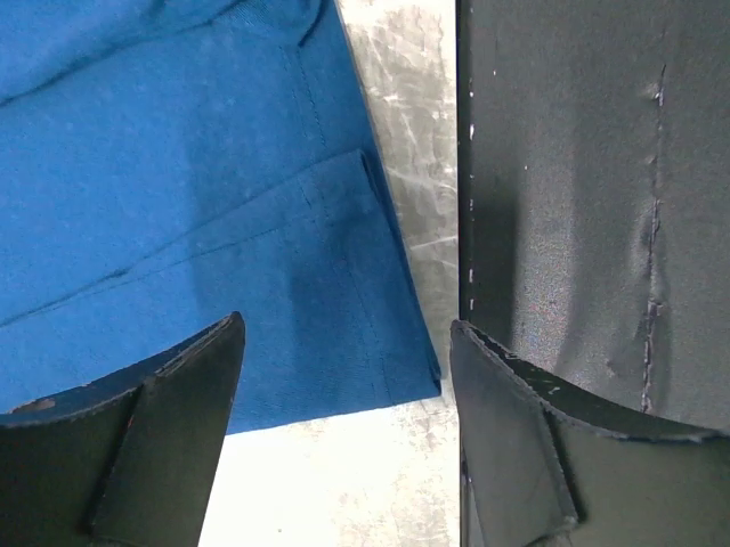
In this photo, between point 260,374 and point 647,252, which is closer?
point 647,252

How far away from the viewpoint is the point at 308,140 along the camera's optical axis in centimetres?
17.4

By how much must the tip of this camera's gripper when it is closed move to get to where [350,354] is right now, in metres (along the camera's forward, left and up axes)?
(0.033, -0.001, -0.014)

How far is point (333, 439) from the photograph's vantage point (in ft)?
0.635

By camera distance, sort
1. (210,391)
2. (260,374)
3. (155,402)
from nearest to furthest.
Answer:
(155,402), (210,391), (260,374)

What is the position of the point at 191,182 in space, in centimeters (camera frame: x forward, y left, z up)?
(18.8, 7.3, 4.0)

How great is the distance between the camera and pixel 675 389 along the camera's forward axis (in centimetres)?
15.7

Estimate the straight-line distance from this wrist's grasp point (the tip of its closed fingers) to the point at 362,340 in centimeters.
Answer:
3.3

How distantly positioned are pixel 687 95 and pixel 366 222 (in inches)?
4.51

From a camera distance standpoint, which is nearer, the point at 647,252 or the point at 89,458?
the point at 89,458

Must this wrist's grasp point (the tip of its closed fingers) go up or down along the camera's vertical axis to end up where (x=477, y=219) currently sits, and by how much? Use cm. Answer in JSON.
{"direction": "up", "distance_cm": 3.9}

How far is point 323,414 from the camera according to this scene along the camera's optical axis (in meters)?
0.192

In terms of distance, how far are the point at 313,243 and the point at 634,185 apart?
0.118 meters

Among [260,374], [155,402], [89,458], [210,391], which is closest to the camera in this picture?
[89,458]

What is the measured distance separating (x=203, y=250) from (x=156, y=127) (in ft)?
0.181

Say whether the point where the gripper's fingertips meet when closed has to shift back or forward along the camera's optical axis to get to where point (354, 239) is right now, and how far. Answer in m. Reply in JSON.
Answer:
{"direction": "forward", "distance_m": 0.026}

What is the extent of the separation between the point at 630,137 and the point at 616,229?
3.1cm

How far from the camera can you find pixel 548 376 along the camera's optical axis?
0.096 metres

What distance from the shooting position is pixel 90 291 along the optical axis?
208mm

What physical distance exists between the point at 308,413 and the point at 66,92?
6.90 inches

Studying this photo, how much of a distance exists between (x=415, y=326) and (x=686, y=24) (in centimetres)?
13.4

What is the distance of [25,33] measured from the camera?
0.622 ft

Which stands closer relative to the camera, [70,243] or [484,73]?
[484,73]

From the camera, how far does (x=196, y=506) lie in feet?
0.357

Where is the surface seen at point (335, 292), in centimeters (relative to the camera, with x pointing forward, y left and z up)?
(18.1, 1.1, -0.6)

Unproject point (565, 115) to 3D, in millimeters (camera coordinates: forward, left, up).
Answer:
(153, -70, 56)

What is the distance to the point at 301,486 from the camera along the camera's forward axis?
20.1 cm
